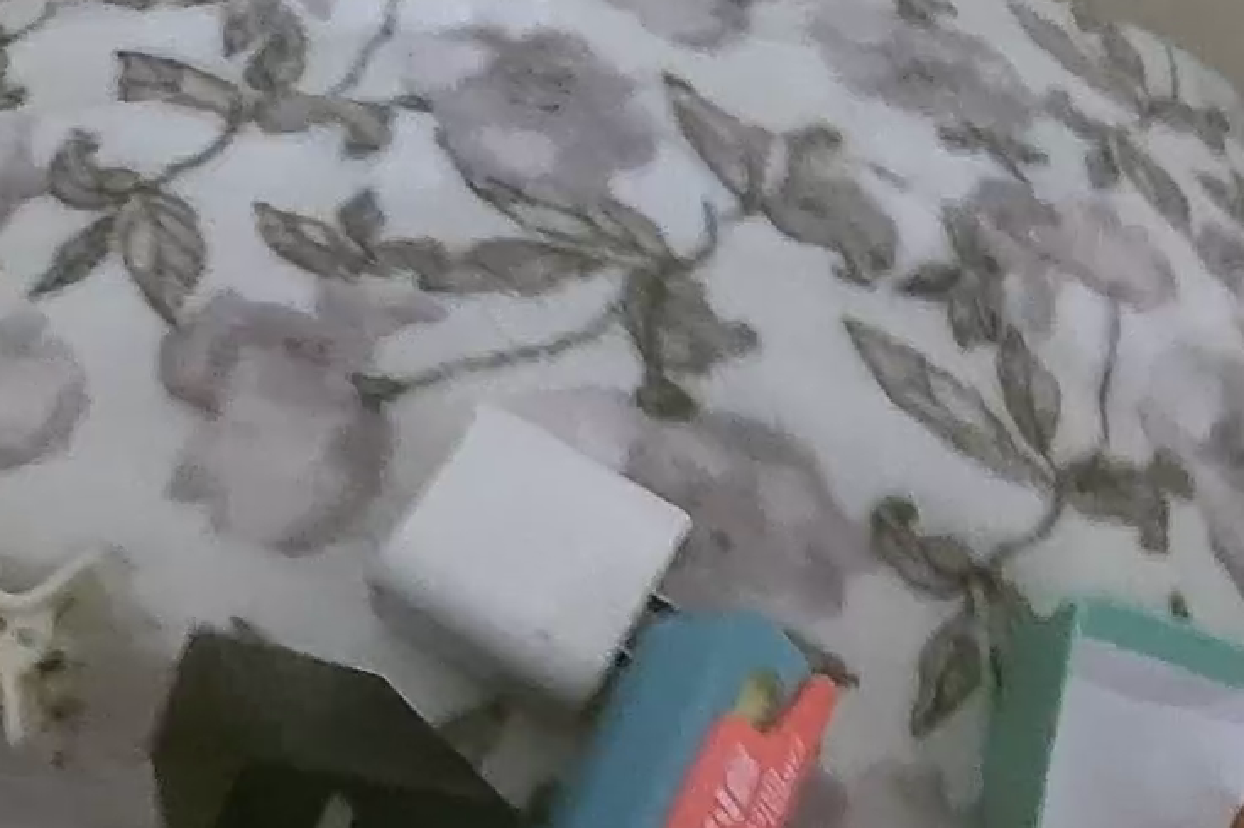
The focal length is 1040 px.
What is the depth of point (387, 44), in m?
0.261
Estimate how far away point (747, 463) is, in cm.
21.9
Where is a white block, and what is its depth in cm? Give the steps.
Pixel: (533, 555)
Edges: (419, 496), (638, 621)
Size in pixels = √((638 - 419)² + (621 - 496)²) = 252 px
Physical size ≈ 4.3 cm
Depth = focal length · physical size / size in pixels = 1040 · 4.3 / 252 = 17.7 cm
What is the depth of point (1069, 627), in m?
0.177
